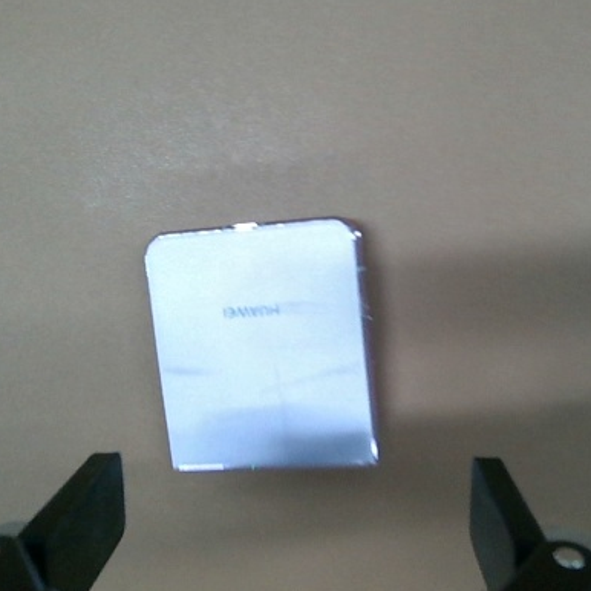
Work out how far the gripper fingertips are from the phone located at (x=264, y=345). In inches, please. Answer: 1.9 in
